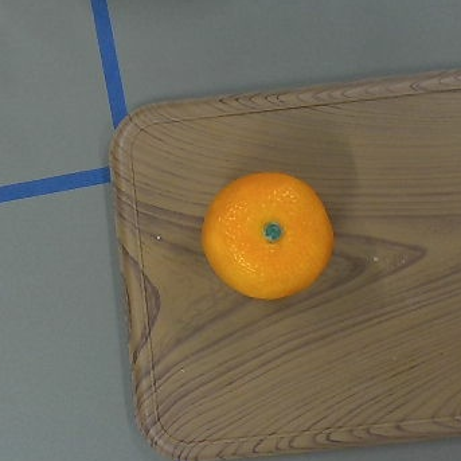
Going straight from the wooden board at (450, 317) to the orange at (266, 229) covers 13.5 cm.
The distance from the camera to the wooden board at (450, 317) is 37.1 cm.
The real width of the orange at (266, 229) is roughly 6.8 cm.
